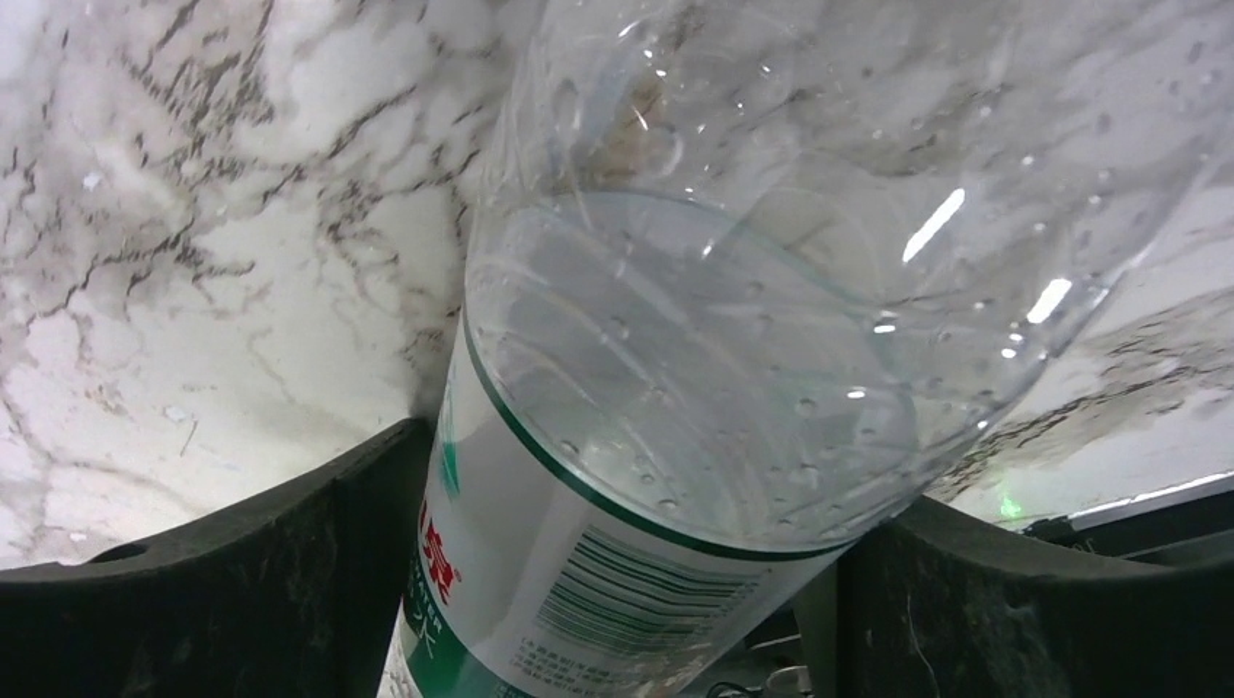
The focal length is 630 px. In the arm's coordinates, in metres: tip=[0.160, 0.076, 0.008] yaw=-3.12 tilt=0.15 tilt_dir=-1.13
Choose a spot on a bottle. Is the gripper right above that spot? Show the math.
Bottle: at (828, 199)
Where the gripper would land: (592, 430)
Gap right in the image: about 0.039 m
Gap up in the image: about 0.065 m
Image right, in the arm's axes = (cos(yaw), sin(yaw)) = (cos(-3.12), sin(-3.12)) = (-1.000, -0.022)
Image up, in the arm's axes = (-sin(yaw), cos(yaw)) = (0.022, -1.000)
Move = gap right * image right + gap up * image up = 0.039 * (-1.000, -0.022) + 0.065 * (0.022, -1.000) = (-0.038, -0.066) m
Goal = tip + move = (0.160, 0.076) + (-0.038, -0.066) = (0.122, 0.010) m
Distance to move = sqrt((-0.038)^2 + (-0.066)^2) = 0.076 m
Lined up (within 0.02 m)? 0.076 >= 0.02, so no
